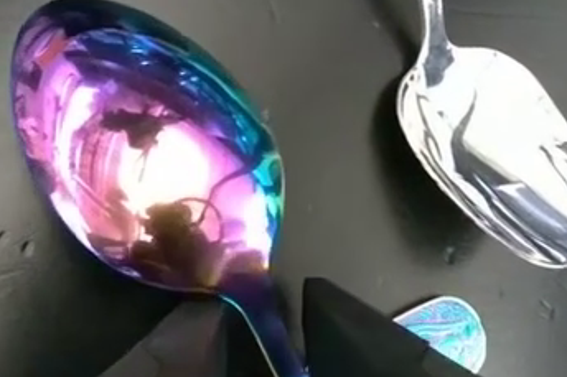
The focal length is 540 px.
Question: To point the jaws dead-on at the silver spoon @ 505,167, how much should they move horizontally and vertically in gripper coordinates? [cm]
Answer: right: 5.2 cm; up: 2.5 cm

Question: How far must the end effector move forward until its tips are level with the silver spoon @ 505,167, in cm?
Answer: around 1.3 cm

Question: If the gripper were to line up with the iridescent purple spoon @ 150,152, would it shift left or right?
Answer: left

